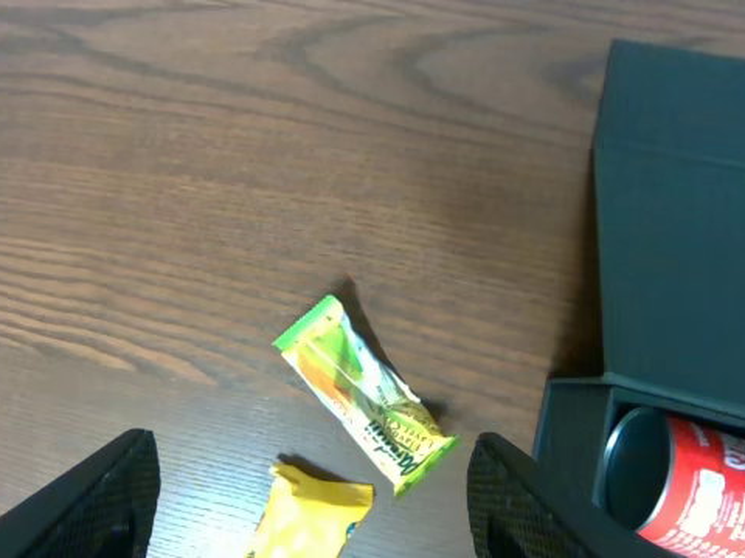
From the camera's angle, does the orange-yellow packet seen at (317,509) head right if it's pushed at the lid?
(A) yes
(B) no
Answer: A
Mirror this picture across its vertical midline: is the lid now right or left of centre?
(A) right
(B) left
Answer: B
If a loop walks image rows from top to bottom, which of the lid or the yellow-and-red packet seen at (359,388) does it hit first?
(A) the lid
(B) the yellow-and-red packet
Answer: A
